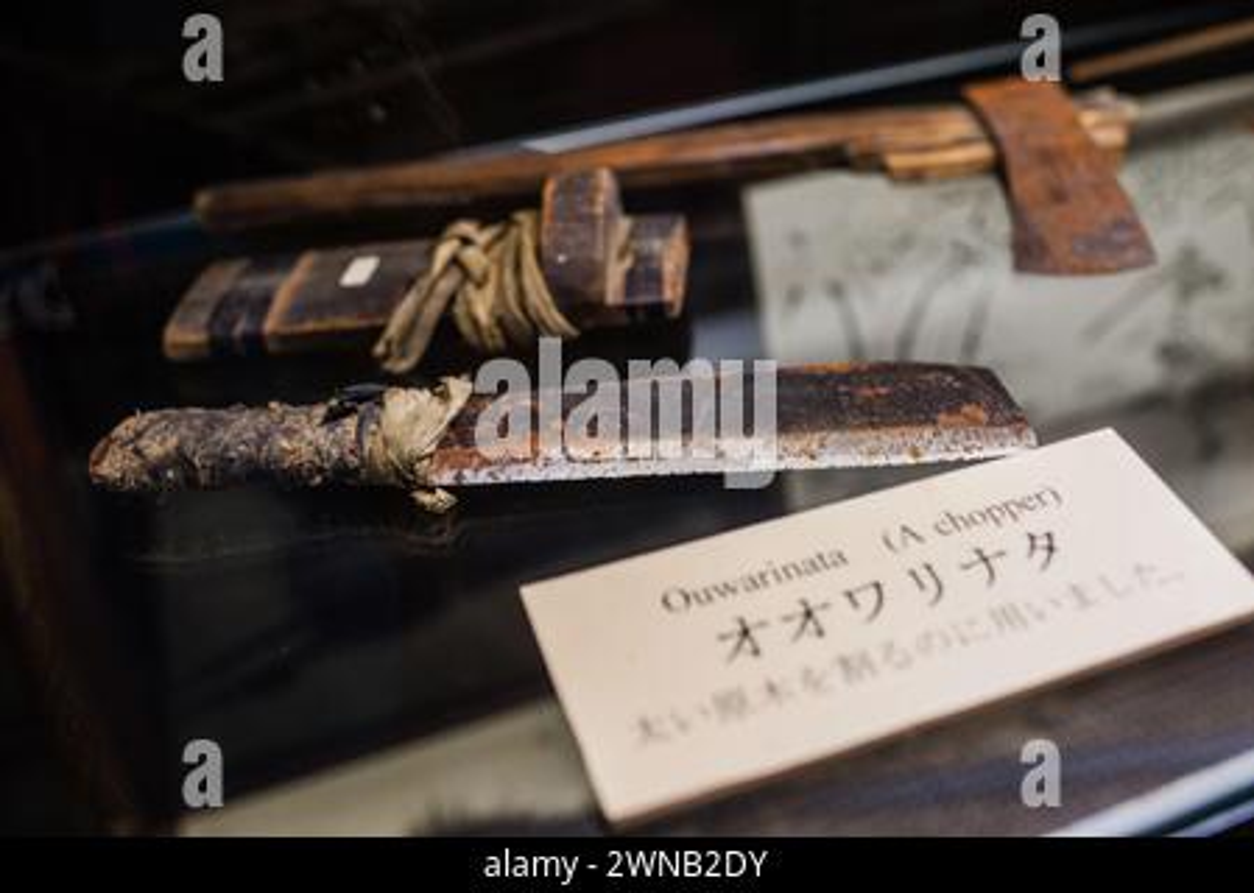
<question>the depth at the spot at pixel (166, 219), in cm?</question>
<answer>87.7 centimeters</answer>
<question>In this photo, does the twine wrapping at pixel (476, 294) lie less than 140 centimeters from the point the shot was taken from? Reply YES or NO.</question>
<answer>YES</answer>
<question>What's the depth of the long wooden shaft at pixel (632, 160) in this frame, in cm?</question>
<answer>82.5 centimeters</answer>
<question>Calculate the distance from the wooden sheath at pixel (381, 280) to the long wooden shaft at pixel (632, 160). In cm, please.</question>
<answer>15.4 centimeters</answer>
